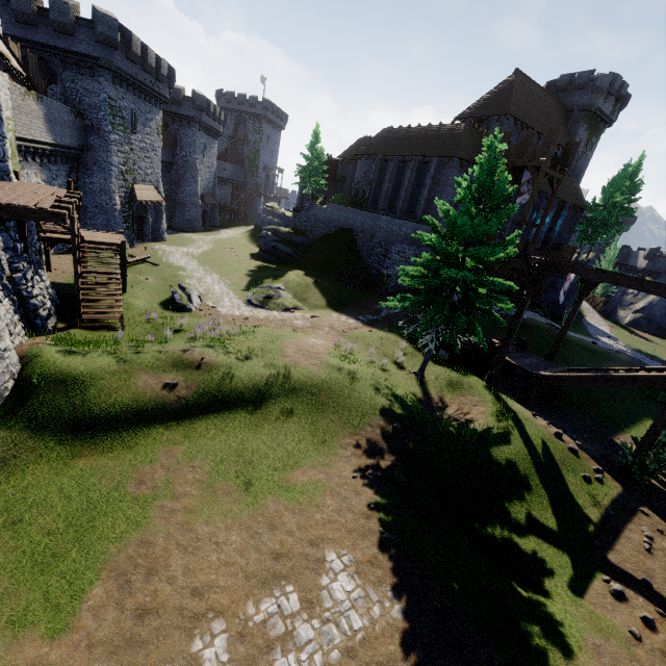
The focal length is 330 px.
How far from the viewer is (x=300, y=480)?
34.1ft

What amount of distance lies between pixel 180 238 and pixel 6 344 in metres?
35.6

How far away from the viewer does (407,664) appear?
6.39 metres

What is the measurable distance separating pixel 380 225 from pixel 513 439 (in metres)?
23.2

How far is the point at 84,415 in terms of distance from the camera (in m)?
10.2

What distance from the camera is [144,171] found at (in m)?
33.2

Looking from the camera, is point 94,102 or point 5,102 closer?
point 5,102

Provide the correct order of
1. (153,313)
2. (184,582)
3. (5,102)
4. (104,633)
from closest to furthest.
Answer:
(104,633)
(184,582)
(5,102)
(153,313)

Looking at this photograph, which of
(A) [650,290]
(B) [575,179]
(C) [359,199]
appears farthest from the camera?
(B) [575,179]

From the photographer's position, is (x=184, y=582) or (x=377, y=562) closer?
(x=184, y=582)

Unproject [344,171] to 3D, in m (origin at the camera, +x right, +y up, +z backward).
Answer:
(1.73, 23.42, -48.19)

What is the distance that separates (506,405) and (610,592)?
748 centimetres

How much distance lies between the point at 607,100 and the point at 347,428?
54349 mm

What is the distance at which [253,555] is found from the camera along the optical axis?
25.7 ft

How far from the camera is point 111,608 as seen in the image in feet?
21.0

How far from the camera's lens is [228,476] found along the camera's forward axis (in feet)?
33.0

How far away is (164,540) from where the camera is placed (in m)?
7.84

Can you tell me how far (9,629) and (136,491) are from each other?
3256 millimetres

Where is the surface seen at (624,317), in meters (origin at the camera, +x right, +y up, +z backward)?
(44.10, 2.28, -50.31)

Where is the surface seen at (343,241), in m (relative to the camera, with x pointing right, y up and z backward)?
(1.15, 9.57, -35.00)

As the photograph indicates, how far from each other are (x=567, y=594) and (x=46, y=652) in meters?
11.1

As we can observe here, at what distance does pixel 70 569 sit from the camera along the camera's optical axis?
6.98 meters

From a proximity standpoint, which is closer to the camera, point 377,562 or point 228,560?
point 228,560
